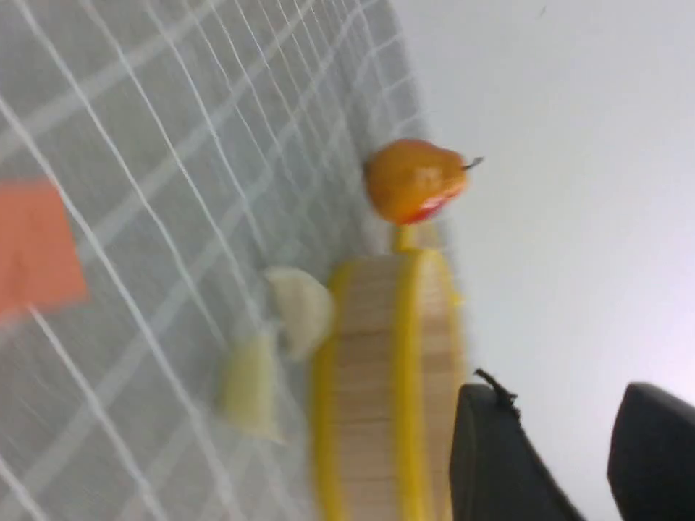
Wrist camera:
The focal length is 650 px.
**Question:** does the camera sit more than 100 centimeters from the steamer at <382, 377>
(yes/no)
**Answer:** No.

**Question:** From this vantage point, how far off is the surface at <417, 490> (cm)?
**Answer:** Roughly 37.0 centimeters from the viewpoint.

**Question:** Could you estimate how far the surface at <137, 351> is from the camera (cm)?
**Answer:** It's about 26.3 centimeters away.

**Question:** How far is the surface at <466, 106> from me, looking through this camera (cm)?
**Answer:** It's 78.7 centimeters away.

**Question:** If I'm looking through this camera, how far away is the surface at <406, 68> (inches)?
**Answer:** Approximately 30.5 inches.

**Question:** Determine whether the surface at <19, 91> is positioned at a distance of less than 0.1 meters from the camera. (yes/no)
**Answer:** No.

